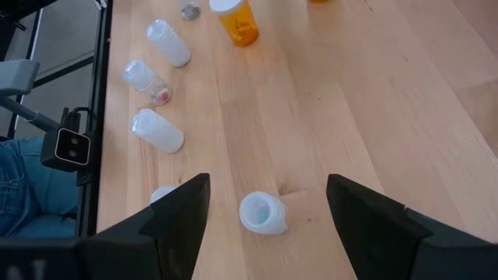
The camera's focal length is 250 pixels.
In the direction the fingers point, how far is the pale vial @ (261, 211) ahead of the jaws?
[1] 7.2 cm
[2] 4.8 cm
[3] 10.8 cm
1
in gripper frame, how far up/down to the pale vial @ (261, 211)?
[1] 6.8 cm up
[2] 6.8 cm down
2
